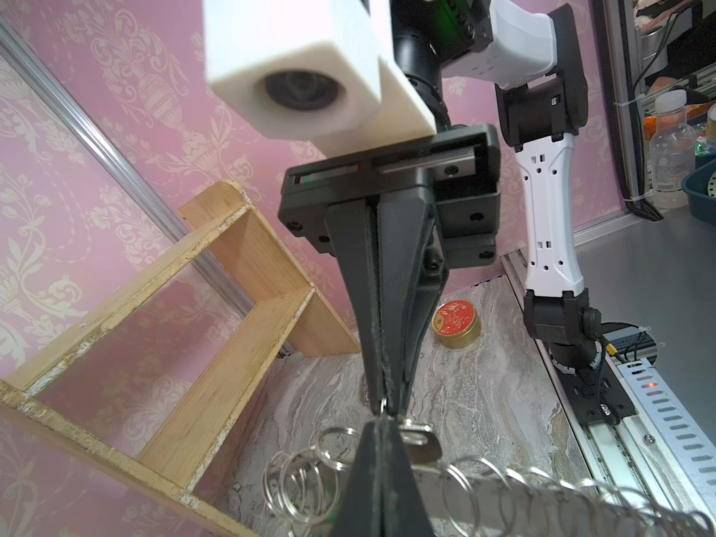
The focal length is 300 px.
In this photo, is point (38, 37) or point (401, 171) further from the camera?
point (38, 37)

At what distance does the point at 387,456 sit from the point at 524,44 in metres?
0.353

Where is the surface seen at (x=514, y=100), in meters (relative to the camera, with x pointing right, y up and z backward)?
(0.199, 0.199, -0.362)

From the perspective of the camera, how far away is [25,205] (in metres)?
0.603

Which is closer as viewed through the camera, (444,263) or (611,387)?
(444,263)

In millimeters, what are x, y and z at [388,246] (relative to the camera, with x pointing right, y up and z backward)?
(13, 8, -117)

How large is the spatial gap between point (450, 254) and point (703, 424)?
440 millimetres

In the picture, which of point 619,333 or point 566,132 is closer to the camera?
point 566,132

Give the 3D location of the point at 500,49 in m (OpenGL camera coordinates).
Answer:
(0.125, 0.179, -0.250)

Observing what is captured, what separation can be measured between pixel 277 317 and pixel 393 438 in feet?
2.010

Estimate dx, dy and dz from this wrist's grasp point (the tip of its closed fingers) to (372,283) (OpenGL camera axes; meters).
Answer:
(-0.001, 0.044, -0.023)

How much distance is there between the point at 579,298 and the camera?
358 mm

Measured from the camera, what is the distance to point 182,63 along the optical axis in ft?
2.068

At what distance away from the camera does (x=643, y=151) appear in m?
0.539

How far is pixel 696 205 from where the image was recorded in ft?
1.593

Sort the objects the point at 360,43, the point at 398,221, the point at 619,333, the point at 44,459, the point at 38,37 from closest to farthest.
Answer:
the point at 360,43
the point at 398,221
the point at 619,333
the point at 44,459
the point at 38,37

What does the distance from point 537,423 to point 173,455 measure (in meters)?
0.556

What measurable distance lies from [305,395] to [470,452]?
0.438 metres

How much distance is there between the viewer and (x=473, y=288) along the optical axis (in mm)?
709

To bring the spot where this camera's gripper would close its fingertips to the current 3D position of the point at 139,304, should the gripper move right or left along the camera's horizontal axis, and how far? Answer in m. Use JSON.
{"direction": "left", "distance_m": 0.297}

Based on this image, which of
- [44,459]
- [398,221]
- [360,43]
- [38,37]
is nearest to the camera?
[360,43]

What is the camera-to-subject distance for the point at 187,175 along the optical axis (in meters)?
0.761

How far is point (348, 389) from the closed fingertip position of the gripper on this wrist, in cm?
64.4

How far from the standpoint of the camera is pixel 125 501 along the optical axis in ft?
1.912

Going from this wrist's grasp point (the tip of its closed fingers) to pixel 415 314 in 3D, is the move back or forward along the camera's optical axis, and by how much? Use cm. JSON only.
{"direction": "forward", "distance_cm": 3.5}

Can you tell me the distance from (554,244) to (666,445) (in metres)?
0.259

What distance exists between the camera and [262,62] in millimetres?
63
